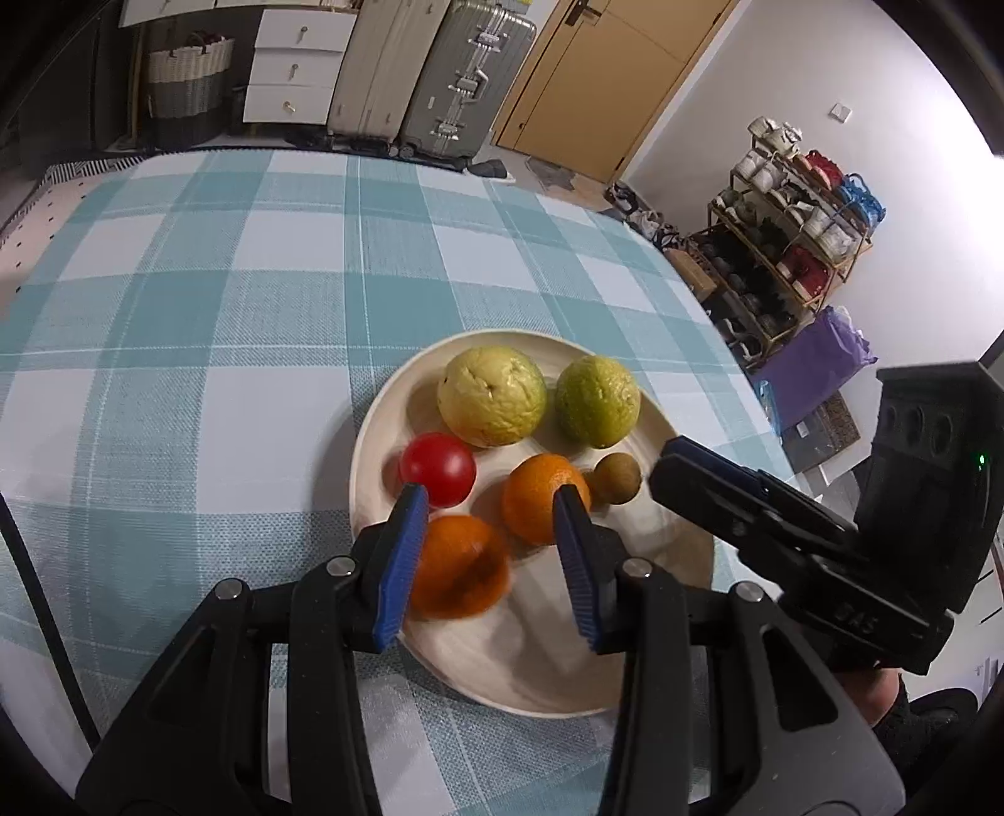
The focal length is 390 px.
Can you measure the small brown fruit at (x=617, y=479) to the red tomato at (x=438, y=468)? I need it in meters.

0.106 m

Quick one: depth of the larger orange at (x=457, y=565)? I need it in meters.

0.140 m

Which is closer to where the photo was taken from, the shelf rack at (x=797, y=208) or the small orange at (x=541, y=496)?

the small orange

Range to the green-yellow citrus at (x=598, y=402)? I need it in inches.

8.8 in

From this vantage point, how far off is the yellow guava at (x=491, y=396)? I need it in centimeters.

18.8 cm

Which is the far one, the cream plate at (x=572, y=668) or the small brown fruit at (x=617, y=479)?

the small brown fruit

